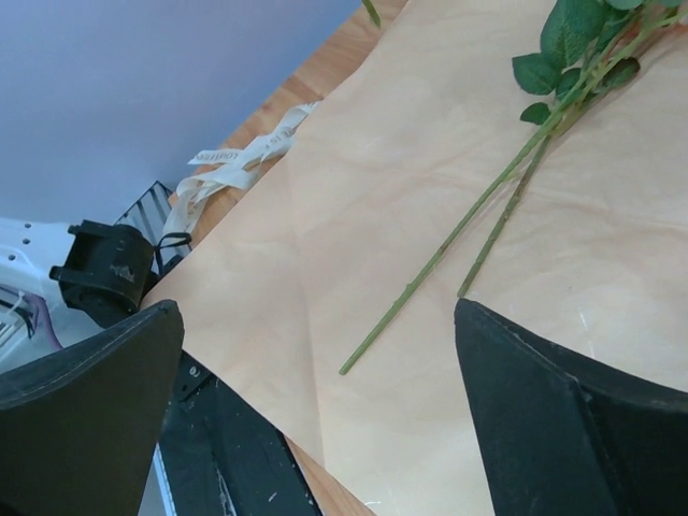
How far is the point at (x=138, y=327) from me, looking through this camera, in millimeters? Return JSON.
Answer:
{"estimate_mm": 113}
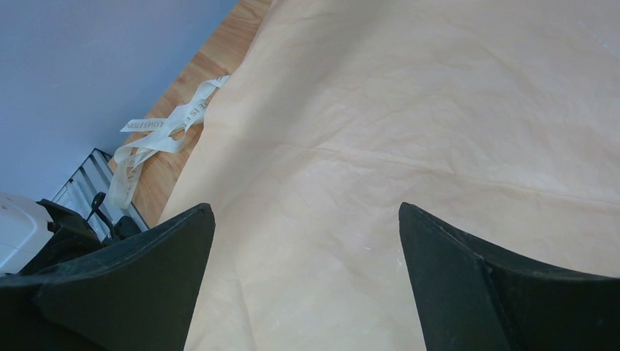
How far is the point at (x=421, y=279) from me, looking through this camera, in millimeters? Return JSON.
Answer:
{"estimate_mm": 119}
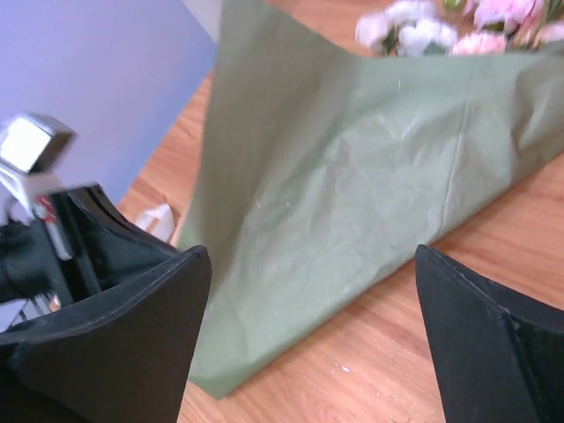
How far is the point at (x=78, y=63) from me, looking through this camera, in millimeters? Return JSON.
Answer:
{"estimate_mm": 635}
